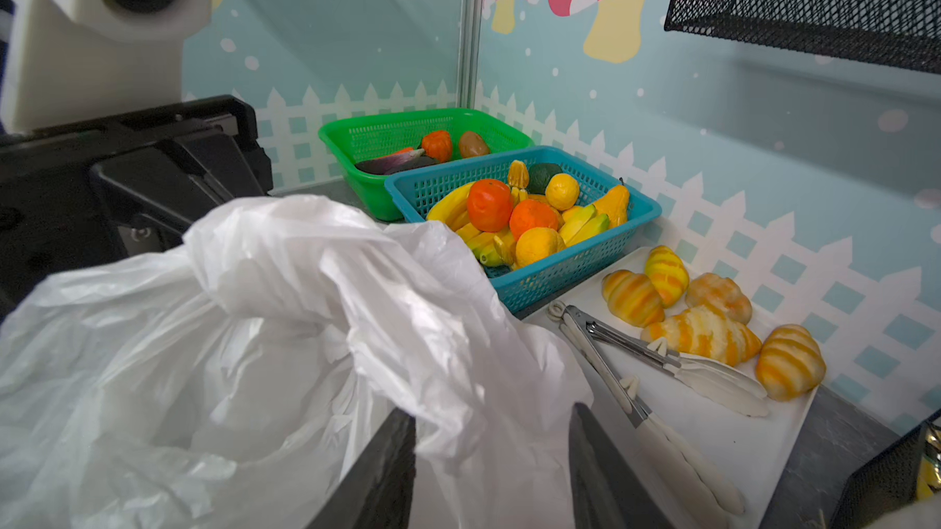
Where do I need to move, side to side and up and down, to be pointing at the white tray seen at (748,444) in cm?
Right by 26.4 centimeters, down by 25.5 centimeters.
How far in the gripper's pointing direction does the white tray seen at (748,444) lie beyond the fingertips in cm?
16.1 centimeters.
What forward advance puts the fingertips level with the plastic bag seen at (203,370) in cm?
2.0 centimeters.
